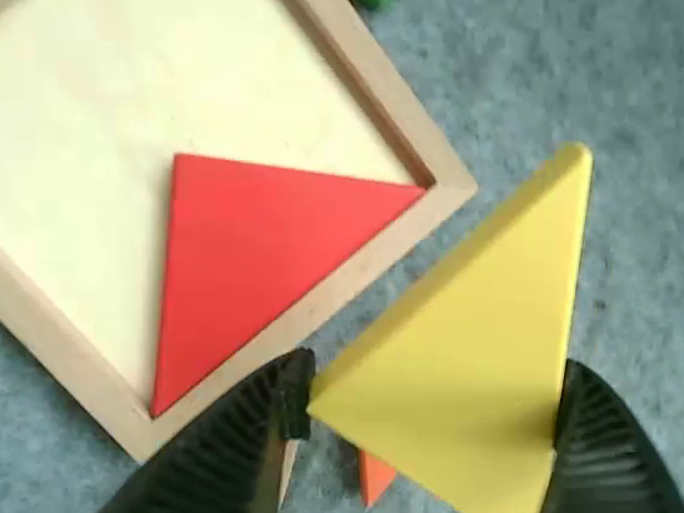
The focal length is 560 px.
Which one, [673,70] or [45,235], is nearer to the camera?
[45,235]

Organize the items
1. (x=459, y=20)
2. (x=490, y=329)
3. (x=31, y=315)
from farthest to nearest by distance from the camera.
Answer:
(x=459, y=20) > (x=31, y=315) > (x=490, y=329)

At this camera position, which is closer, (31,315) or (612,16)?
(31,315)

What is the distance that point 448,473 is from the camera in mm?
117

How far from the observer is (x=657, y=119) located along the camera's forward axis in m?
0.180

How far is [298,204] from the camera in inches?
5.98

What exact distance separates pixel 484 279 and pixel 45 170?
0.376 ft

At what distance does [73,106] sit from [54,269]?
42 mm

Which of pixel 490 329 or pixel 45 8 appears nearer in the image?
pixel 490 329

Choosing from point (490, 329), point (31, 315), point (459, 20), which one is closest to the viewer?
point (490, 329)

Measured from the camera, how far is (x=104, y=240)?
5.97 inches

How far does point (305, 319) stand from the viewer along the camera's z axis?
0.508ft

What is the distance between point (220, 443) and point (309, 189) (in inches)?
3.03

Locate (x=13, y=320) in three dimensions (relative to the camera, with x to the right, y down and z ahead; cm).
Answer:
(-8.1, 1.6, 14.4)

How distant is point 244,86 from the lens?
0.155 metres

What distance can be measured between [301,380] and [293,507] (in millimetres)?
72

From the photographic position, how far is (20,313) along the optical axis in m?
0.144

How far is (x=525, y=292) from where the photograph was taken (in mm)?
101

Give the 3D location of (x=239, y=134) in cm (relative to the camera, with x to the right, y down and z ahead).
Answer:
(-2.8, -3.3, 15.6)

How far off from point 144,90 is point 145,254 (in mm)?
43

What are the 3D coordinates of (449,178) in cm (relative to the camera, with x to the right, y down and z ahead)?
(3.1, -2.2, 16.0)

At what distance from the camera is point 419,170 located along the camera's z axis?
162 mm

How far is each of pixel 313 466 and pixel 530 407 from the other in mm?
81
